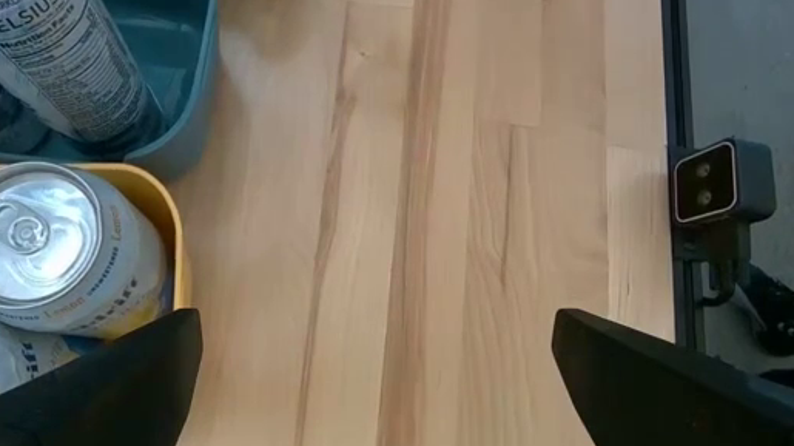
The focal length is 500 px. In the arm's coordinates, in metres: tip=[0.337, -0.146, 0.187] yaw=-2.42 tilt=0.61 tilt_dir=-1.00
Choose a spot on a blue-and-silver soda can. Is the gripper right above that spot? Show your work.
Blue-and-silver soda can: pixel (20, 11)
Going straight down, the gripper lands at: (328, 360)
Error right in the picture ≈ -0.117 m
Error up in the picture ≈ 0.114 m
Picture right, in the arm's axes = (cos(yaw), sin(yaw)) = (cos(-2.42), sin(-2.42)) = (-0.751, -0.661)
Picture up, in the arm's axes = (-sin(yaw), cos(yaw)) = (0.661, -0.751)
Move = error right × picture right + error up × picture up = -0.117 × (-0.751, -0.661) + 0.114 × (0.661, -0.751) = (0.163, -0.008) m
Goal = tip + move = (0.337, -0.146) + (0.163, -0.008) = (0.500, -0.154) m
Distance to move = √(0.163² + (-0.008)²) = 0.163 m
Lined up (within 0.02 m)? 0.163 ≥ 0.02, so no
